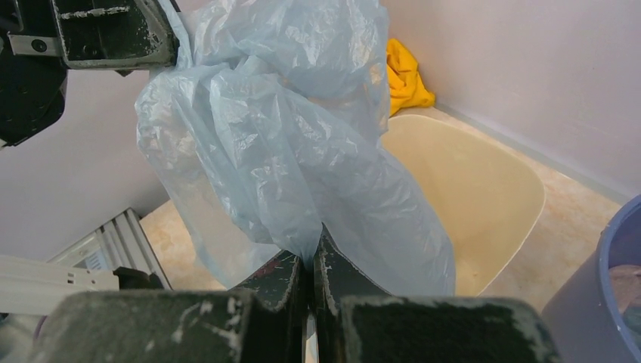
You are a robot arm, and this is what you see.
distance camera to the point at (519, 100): 64 centimetres
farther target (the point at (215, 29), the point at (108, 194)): the point at (108, 194)
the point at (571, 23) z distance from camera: 49 centimetres
